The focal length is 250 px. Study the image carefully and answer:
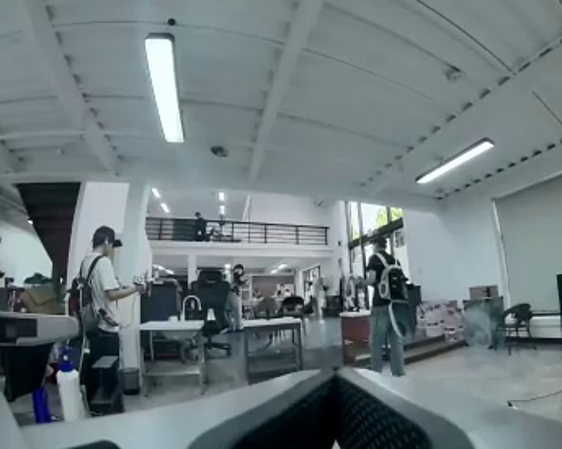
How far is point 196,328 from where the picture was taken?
2793 millimetres

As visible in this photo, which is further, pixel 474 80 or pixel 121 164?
pixel 121 164

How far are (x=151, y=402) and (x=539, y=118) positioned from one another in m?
5.656

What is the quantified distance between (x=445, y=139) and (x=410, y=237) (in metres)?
3.335

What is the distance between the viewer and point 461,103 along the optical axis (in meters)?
2.095

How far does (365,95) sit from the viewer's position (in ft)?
7.459

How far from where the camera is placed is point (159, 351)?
2977 millimetres

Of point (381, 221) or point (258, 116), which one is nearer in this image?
point (258, 116)

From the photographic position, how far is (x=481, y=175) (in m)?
3.521

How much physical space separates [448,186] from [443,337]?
9.651 ft

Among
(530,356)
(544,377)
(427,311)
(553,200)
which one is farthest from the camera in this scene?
(427,311)

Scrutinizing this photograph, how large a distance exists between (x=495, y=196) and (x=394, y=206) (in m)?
1.948

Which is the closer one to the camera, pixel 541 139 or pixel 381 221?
pixel 541 139

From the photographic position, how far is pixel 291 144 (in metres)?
3.214

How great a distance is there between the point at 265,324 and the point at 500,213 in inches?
178.34

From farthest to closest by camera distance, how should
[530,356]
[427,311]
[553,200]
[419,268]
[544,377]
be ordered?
[419,268], [427,311], [553,200], [530,356], [544,377]

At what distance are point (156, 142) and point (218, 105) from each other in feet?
3.790

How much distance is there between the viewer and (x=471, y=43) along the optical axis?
142.6 centimetres

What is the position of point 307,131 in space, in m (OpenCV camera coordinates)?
(0.298, -1.131, 2.932)

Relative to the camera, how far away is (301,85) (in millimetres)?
2248

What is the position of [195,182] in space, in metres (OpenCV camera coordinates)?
(-1.254, -0.622, 3.647)

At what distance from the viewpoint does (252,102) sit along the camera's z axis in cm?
250.6

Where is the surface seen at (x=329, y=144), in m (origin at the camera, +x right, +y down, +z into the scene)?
(0.605, -1.064, 3.168)
